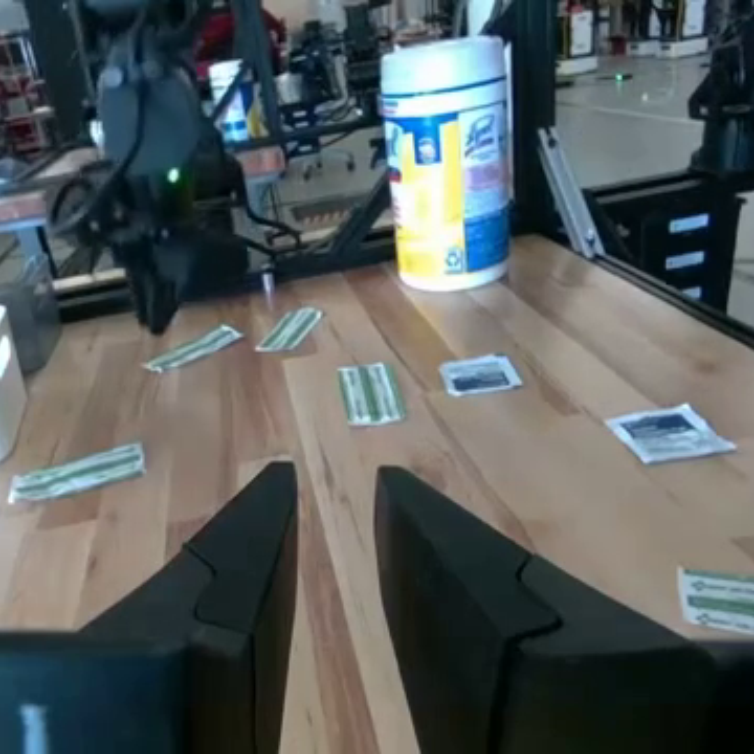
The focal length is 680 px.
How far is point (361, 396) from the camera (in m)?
0.492
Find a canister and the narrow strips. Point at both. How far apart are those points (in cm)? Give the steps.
Canister: at (447, 160), depth ≈ 58.4 cm
Narrow strips: at (367, 392), depth ≈ 49.6 cm
Gap in the image plane ≈ 21.5 cm
Depth gap = 58.4 − 49.6 = 8.8 cm
Distance = √(gap in the image plane² + depth gap²) = √(21.5² + 8.8²) = 23.2 cm
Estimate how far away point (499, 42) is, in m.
0.568
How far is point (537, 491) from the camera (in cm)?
36.6
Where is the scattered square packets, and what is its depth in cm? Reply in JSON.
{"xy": [662, 432], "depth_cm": 39.2}
